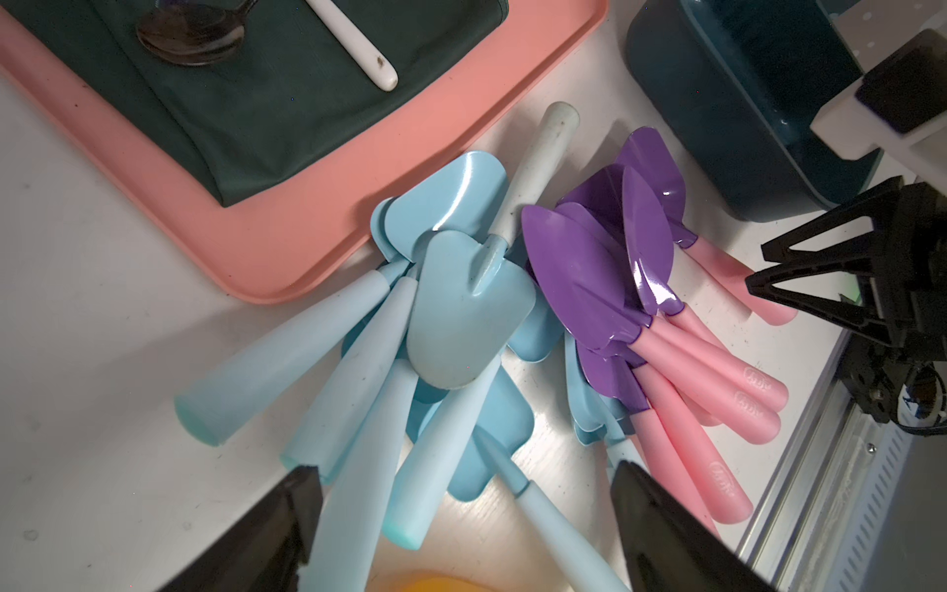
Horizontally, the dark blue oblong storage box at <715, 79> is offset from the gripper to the right.
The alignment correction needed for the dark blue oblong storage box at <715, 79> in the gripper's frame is 18.8 centimeters right and 10.7 centimeters up.
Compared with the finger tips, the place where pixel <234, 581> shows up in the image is lower.
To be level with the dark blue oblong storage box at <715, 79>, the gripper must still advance 22.9 centimeters.
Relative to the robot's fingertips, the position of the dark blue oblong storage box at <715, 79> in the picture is higher.
